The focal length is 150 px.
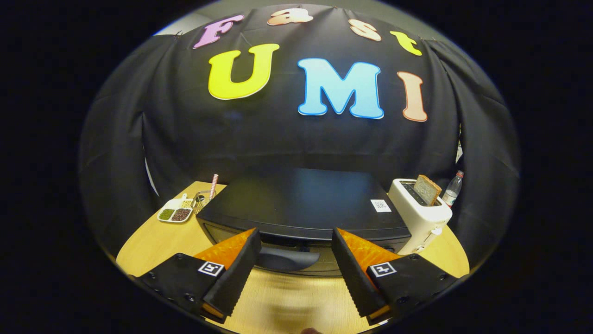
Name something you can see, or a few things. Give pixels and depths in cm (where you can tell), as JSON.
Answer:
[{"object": "black toaster oven", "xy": [301, 204], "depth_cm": 22.8}, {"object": "straw", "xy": [214, 184], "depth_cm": 42.7}, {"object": "clear bottle", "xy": [453, 188]}, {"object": "white pop-up toaster", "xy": [419, 215], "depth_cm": 21.9}, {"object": "wooden table", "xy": [153, 240]}]

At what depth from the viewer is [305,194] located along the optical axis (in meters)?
0.258

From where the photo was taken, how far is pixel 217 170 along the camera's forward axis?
573 mm

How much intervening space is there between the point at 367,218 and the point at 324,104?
46.7cm

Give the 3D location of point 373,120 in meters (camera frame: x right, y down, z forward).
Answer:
(0.289, -0.224, 0.512)

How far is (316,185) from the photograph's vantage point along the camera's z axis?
0.288 m

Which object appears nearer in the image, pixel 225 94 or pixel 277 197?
pixel 277 197

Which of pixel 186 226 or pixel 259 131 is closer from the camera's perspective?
pixel 186 226

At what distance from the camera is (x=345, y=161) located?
0.570 metres

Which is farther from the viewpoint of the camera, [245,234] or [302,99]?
[302,99]

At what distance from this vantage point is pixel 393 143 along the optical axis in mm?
543

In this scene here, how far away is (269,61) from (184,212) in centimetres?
73.0

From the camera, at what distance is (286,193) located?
0.258 metres

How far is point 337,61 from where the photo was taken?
0.424 metres

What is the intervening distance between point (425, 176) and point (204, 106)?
0.830 meters

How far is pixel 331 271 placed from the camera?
0.198 metres

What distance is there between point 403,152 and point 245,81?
750 millimetres

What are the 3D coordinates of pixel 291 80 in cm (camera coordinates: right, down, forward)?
(-3.4, -38.2, 46.0)
